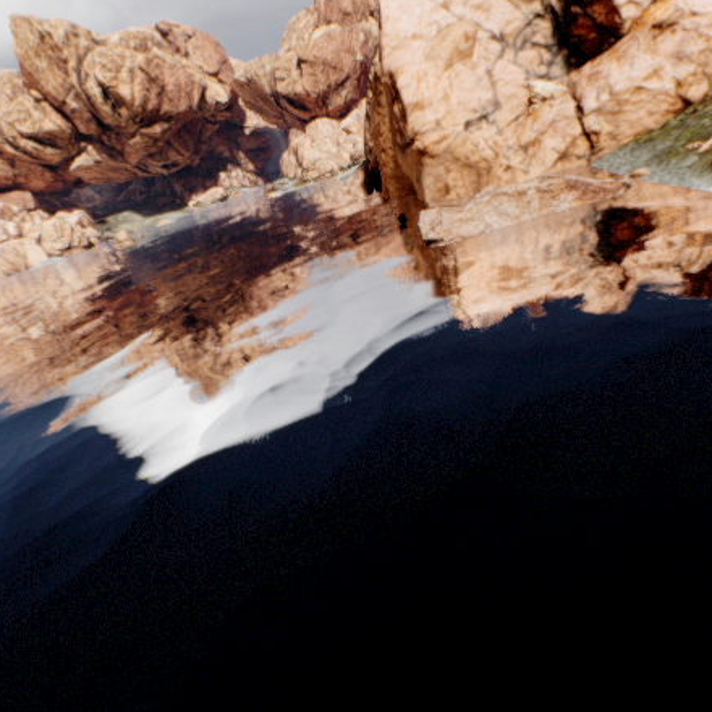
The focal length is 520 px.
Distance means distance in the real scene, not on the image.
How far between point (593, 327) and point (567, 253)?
847 cm

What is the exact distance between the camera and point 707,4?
39106mm

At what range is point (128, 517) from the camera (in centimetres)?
1553

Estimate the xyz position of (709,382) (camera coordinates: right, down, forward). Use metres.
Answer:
(8.99, 0.68, 13.02)

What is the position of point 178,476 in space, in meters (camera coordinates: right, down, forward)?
(-5.64, 3.84, 16.72)

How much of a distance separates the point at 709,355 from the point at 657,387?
81.0 inches

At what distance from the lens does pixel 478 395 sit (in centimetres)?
1569

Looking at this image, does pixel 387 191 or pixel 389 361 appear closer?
pixel 389 361

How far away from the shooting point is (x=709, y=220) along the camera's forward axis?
22.7m

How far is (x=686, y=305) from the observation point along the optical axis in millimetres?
16787

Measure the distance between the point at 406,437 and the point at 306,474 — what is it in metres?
3.02

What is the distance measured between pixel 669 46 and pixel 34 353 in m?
54.0

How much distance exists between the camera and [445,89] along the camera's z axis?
156 ft

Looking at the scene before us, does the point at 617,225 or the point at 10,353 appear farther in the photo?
the point at 10,353

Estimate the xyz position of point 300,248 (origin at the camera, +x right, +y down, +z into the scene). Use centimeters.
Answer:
(-488, -942, 4520)

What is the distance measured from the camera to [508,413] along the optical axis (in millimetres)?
14417

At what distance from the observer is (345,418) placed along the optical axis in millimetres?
16838

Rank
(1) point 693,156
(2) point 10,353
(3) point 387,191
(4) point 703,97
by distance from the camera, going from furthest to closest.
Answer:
(3) point 387,191 → (2) point 10,353 → (4) point 703,97 → (1) point 693,156

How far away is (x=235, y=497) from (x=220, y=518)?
2.63 ft

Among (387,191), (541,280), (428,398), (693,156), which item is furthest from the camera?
(387,191)

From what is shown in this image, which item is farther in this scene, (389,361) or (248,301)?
(248,301)

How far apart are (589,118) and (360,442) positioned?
38372 millimetres

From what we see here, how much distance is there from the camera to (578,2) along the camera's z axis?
4562cm
